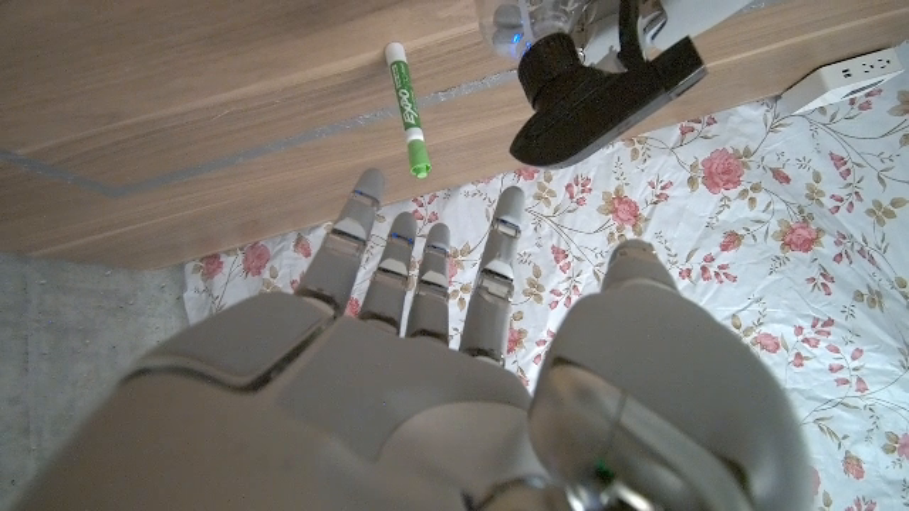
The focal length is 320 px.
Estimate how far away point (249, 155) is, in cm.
38.3
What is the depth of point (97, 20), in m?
0.215
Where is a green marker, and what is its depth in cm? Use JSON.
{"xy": [395, 58], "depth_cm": 29.0}
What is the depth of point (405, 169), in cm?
51.7
